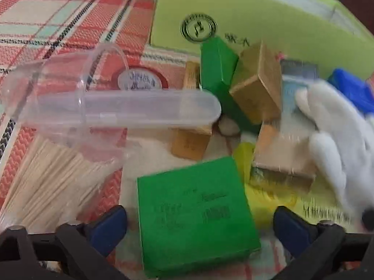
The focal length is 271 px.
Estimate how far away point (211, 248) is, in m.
0.125
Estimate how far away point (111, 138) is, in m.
0.188
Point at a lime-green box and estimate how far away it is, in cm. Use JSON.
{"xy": [258, 22], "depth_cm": 24.7}
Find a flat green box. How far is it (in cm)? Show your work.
Pixel: (195, 207)
Endpoints: (140, 230), (247, 204)
Span in pixels = sqrt((247 - 140)**2 + (230 - 204)**2) = 110 px
Physical span ~ 5.9 cm
Depth = focal length * physical span / span in pixels = 271 * 5.9 / 110 = 14.5 cm
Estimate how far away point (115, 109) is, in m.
0.167
